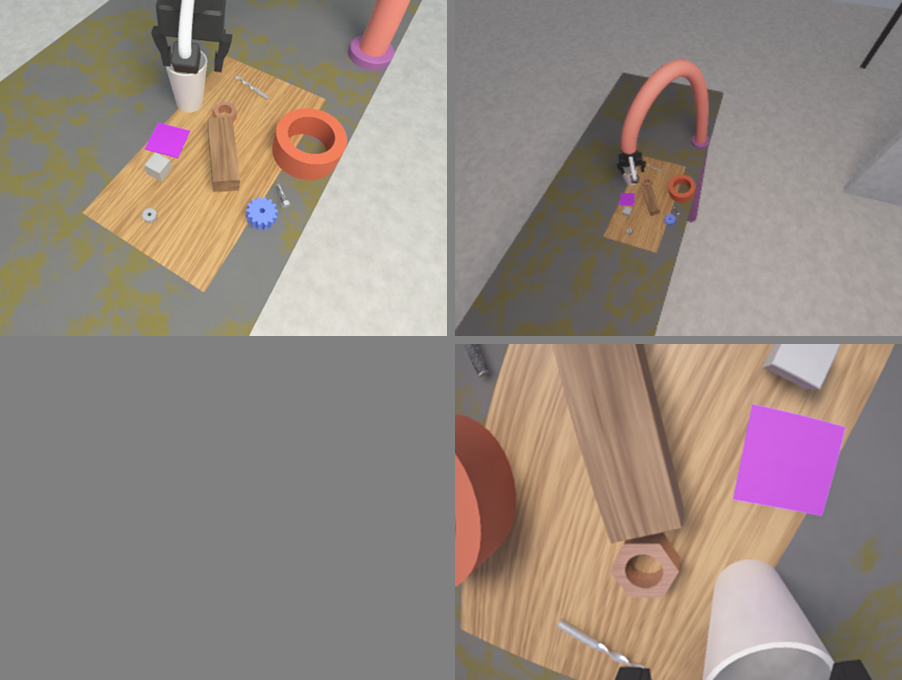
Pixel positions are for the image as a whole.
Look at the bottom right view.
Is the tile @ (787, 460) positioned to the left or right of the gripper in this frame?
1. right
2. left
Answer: 1
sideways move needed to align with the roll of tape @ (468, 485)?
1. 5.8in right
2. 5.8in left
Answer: 2
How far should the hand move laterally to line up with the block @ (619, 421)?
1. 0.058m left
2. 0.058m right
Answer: 1
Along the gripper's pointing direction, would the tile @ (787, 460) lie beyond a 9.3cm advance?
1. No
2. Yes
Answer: 2
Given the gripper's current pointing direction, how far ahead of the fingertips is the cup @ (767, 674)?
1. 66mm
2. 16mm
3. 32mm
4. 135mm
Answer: 1
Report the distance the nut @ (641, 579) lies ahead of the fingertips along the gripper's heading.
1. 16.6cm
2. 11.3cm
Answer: 2
